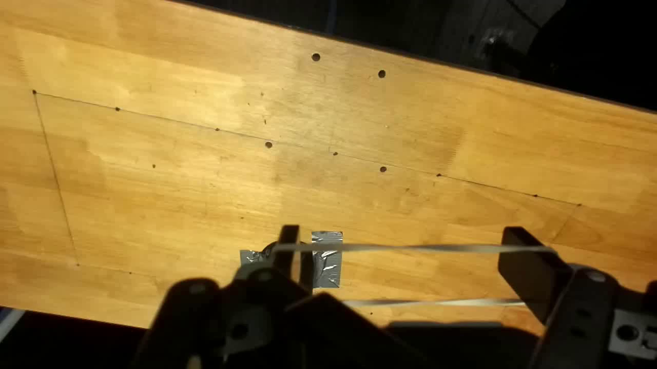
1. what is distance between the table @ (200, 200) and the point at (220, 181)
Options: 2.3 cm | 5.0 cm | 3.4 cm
5.0 cm
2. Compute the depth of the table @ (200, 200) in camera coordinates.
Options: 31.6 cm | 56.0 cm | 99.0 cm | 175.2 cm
56.0 cm
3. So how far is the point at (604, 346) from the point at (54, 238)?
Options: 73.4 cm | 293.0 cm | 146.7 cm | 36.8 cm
73.4 cm
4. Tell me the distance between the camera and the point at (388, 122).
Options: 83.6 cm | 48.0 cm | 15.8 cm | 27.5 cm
48.0 cm
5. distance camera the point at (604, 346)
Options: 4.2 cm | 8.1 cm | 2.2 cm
8.1 cm
